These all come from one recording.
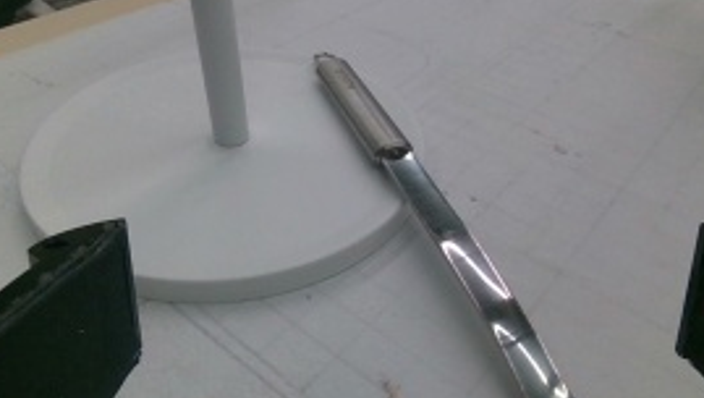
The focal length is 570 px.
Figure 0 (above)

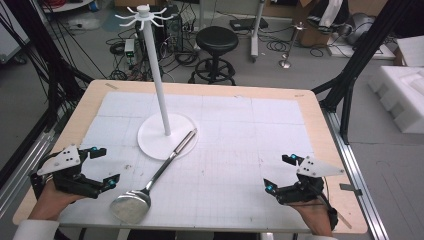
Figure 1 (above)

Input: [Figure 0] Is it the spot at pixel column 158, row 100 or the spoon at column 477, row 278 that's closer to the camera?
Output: the spoon at column 477, row 278
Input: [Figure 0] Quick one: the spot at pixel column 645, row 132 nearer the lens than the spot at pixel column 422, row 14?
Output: yes
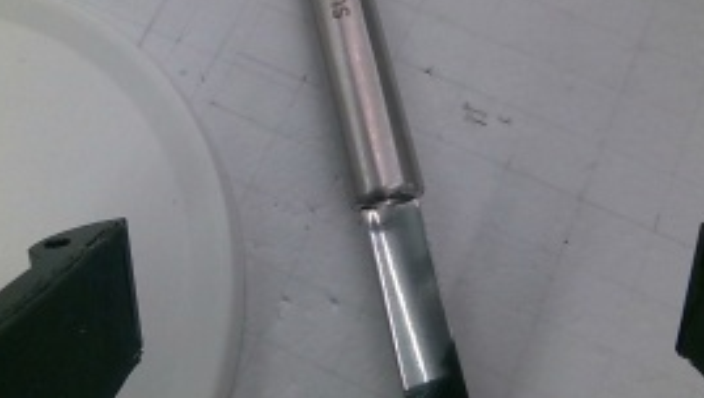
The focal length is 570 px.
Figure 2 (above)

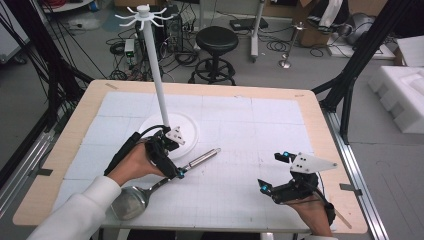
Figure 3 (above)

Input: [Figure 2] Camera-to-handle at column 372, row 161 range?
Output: 16.7 centimeters
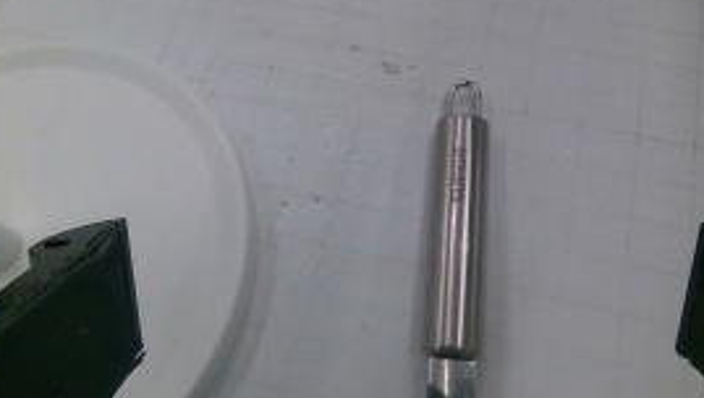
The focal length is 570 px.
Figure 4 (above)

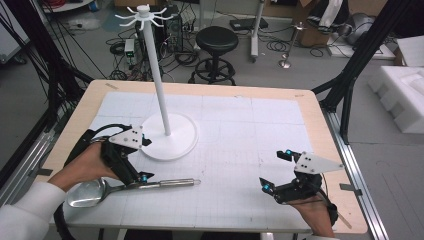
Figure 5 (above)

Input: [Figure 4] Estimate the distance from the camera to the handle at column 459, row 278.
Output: 20.8 centimeters
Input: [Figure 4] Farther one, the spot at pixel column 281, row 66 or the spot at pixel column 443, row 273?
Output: the spot at pixel column 281, row 66
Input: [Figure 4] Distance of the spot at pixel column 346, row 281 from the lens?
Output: 22.7 centimeters
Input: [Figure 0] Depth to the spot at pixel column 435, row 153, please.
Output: 32.2 centimeters
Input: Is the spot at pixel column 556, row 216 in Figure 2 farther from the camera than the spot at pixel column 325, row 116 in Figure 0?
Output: no
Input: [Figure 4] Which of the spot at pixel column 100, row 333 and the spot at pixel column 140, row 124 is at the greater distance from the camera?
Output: the spot at pixel column 140, row 124
